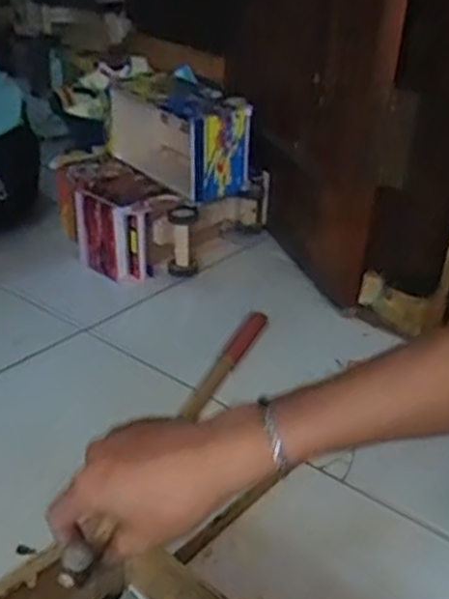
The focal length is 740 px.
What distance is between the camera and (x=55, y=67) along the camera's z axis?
6.270 ft

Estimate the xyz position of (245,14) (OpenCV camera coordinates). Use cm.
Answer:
(3.9, -49.3, 138.5)

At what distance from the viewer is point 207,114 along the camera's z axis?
1190mm

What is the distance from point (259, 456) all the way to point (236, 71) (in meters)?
1.165

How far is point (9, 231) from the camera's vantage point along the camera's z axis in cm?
130.3

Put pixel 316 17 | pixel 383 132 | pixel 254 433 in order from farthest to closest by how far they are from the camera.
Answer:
1. pixel 316 17
2. pixel 383 132
3. pixel 254 433

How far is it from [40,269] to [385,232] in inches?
23.05

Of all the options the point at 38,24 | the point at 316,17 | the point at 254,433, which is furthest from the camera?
the point at 38,24

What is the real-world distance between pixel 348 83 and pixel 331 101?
0.187ft

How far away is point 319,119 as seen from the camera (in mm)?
1148

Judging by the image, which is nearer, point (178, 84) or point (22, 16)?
point (178, 84)

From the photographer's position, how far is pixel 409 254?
112.9 centimetres

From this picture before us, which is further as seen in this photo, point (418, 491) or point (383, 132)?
point (383, 132)

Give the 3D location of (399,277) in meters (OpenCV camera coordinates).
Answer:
(0.278, -0.032, 1.181)

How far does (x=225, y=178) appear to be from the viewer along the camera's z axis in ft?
3.973

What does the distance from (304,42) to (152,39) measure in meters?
0.638

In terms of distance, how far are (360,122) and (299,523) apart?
1.807 ft

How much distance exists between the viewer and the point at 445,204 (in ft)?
3.502

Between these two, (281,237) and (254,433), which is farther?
(281,237)

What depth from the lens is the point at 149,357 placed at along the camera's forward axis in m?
1.074

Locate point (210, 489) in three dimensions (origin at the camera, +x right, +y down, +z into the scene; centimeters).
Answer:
(-0.8, 10.9, 41.2)

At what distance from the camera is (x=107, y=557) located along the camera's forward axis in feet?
1.484

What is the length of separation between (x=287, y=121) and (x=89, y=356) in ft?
1.687
